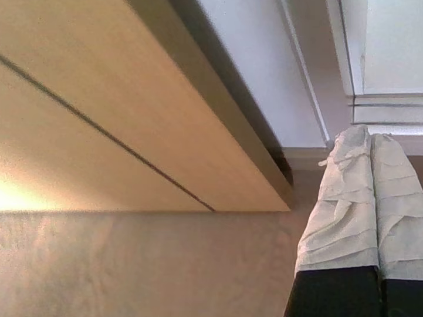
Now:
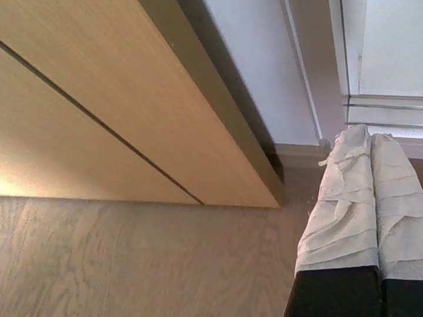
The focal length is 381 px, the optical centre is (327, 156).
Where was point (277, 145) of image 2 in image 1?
[285, 149]
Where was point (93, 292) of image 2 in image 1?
[111, 302]
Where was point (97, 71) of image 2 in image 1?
[102, 85]
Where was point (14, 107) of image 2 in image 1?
[26, 125]
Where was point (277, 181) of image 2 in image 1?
[285, 185]
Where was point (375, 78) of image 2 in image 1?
[379, 77]
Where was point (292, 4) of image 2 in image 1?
[290, 8]
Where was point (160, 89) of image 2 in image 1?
[164, 99]
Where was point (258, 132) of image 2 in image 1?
[265, 137]
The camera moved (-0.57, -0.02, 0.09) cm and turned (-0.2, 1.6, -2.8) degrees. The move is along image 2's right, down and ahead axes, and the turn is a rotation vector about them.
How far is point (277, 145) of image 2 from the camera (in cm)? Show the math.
Match in image 1: (285, 149)
Lens distortion: small
Without the rotation = (285, 149) rotated by (0.2, -1.6, 2.8) degrees = (275, 145)
Shift in x = 275 - 277 = -2 px, too small to triangulate
Estimated depth ≈ 72.7 cm
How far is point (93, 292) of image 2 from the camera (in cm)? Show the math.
Match in image 1: (111, 302)
Lens distortion: small
Without the rotation = (111, 302) rotated by (0.2, -1.6, 2.8) degrees = (90, 292)
Shift in x = 90 - 93 = -3 px, too small to triangulate
Estimated depth ≈ 69.1 cm
